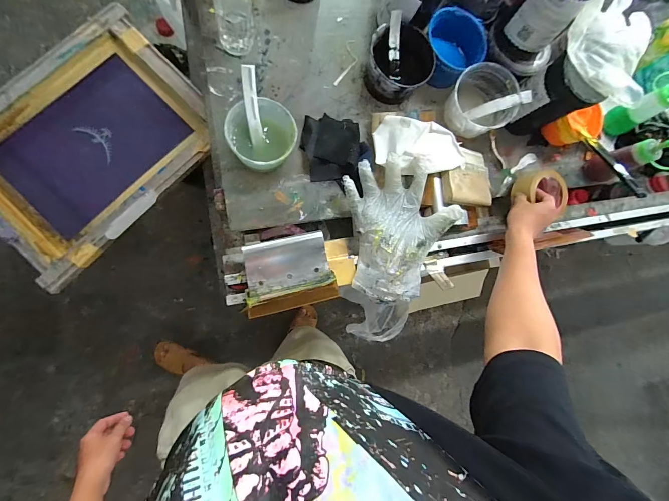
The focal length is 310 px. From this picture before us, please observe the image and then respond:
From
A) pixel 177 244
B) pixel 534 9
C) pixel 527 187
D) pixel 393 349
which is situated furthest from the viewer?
pixel 393 349

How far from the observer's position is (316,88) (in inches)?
24.89

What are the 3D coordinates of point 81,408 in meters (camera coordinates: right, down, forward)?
(-1.018, 0.636, 1.258)

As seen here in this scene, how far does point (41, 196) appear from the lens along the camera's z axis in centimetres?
65.8

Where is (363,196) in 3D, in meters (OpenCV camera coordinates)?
(0.054, -0.102, 0.587)

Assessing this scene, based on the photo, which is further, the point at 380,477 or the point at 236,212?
the point at 236,212

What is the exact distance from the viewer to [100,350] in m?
1.273

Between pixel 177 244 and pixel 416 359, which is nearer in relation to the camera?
pixel 177 244

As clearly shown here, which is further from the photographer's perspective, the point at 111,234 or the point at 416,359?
the point at 416,359

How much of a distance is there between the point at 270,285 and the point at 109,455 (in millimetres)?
397

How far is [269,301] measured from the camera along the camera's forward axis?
527mm

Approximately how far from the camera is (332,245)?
0.601 meters

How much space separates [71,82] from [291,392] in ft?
2.632

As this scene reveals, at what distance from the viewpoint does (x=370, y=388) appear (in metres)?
0.413

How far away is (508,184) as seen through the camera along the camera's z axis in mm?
708

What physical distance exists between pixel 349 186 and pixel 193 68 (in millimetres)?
463

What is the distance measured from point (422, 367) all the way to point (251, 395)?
1.298 metres

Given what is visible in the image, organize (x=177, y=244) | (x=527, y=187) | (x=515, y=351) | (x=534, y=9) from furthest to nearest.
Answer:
(x=177, y=244)
(x=527, y=187)
(x=534, y=9)
(x=515, y=351)

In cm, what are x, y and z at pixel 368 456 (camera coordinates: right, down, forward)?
(2.9, 17.8, 26.9)

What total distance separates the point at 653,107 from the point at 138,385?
5.988ft

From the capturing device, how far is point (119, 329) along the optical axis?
127.8 centimetres

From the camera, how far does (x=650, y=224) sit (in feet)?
2.587

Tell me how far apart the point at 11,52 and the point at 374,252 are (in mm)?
1851
